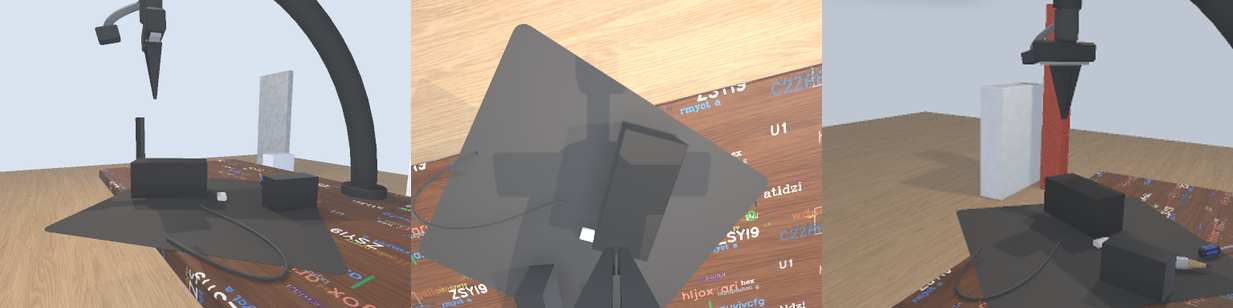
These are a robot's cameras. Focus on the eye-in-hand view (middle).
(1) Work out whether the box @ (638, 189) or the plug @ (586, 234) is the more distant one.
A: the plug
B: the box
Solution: A
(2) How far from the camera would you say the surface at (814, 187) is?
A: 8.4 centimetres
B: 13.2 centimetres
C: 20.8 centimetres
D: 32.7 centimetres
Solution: D
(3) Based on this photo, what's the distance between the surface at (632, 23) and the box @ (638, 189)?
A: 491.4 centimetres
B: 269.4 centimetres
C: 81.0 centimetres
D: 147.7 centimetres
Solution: C
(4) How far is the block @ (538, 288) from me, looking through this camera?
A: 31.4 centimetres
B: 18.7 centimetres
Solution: A
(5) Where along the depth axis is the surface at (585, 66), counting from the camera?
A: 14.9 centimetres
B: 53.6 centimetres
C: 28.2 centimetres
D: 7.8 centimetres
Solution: C
